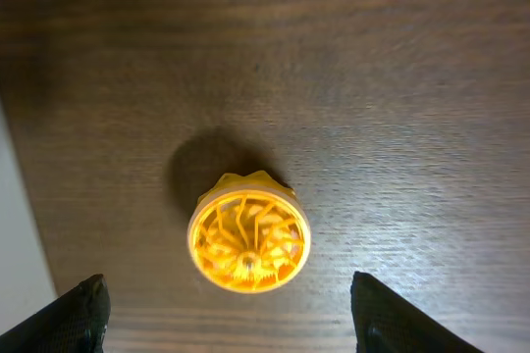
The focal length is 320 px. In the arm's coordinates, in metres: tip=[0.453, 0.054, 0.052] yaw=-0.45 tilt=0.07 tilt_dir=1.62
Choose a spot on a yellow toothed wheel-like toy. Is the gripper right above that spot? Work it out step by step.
Yellow toothed wheel-like toy: pixel (249, 226)
Spot straight below the gripper: (225, 227)
Offset right in the picture ≈ 0.010 m
Offset up in the picture ≈ 0.000 m
Picture right, in the arm's axes = (cos(yaw), sin(yaw)) = (cos(-0.45), sin(-0.45)) = (0.900, -0.435)
Picture up, in the arm's axes = (-sin(yaw), cos(yaw)) = (0.435, 0.900)
Move = offset right * picture right + offset up * picture up = 0.010 * (0.900, -0.435) + 0.000 * (0.435, 0.900) = (0.009, -0.004) m
Goal = tip + move = (0.453, 0.054) + (0.009, -0.004) = (0.462, 0.050) m
Distance to move = sqrt(0.009^2 + (-0.004)^2) = 0.010 m
Lined up (within 0.02 m)? 0.010 < 0.02, so yes
